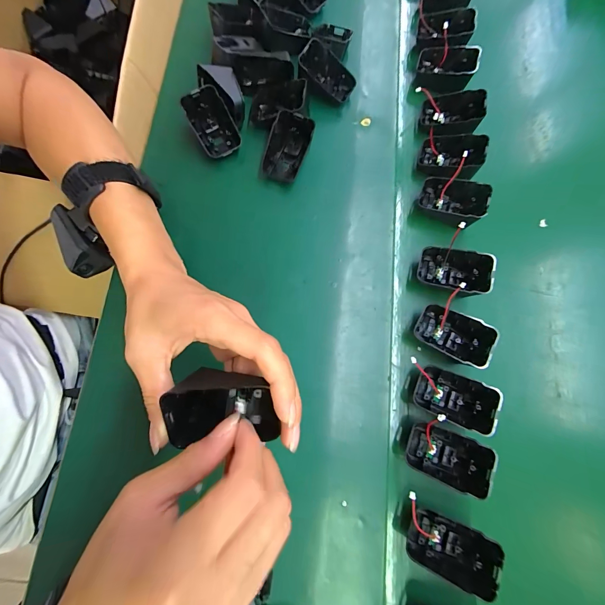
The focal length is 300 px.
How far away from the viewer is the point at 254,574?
136 millimetres

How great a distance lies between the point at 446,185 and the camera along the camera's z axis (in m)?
0.33

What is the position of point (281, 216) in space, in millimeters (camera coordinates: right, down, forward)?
(-23, -96, 336)

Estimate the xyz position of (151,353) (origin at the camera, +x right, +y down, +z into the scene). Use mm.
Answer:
(-93, 32, 185)

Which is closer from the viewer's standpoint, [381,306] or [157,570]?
[157,570]

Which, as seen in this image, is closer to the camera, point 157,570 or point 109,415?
point 157,570

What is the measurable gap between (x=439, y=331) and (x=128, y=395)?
1.128 feet

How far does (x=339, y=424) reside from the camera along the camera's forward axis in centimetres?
28.3

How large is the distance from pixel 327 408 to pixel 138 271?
0.656 feet

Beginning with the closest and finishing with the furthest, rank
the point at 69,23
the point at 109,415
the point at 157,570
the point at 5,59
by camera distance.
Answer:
1. the point at 157,570
2. the point at 5,59
3. the point at 109,415
4. the point at 69,23

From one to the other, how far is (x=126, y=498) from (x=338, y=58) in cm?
46.1

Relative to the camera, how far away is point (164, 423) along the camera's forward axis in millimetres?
182

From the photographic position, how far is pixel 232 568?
0.417 ft

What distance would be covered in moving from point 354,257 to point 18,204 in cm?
37.4

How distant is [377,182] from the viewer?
34.5cm

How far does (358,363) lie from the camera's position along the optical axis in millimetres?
298

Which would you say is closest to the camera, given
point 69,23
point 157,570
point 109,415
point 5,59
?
point 157,570

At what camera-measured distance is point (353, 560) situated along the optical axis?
0.856ft

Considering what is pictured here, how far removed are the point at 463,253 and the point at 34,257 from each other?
1.571ft

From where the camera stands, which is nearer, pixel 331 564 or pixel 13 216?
pixel 331 564

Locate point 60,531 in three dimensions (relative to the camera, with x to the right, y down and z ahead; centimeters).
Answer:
(-20.3, 19.3, 25.2)

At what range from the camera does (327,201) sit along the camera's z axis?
34.1 centimetres
